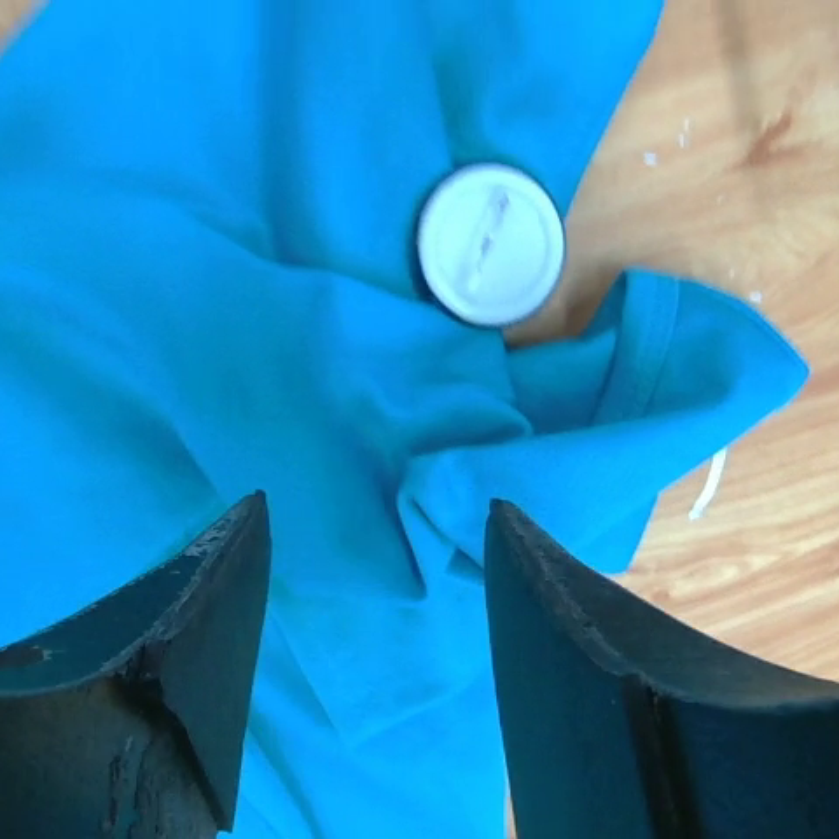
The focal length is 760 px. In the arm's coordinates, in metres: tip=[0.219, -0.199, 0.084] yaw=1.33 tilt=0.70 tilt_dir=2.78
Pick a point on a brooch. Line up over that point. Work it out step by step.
Brooch: pixel (490, 243)
Going straight down, the gripper lands at: (358, 459)
Offset right in the picture ≈ 0.035 m
Offset up in the picture ≈ 0.055 m
Picture right, in the arm's axes = (cos(yaw), sin(yaw)) = (cos(1.33), sin(1.33)) = (0.238, 0.971)
Picture up, in the arm's axes = (-sin(yaw), cos(yaw)) = (-0.971, 0.238)
Move = offset right * picture right + offset up * picture up = 0.035 * (0.238, 0.971) + 0.055 * (-0.971, 0.238) = (-0.045, 0.047) m
New position = tip + move = (0.219, -0.199) + (-0.045, 0.047) = (0.174, -0.152) m
Length of the move = sqrt((-0.045)^2 + 0.047^2) = 0.065 m
Lined up already (within 0.02 m)? 0.065 >= 0.02, so no
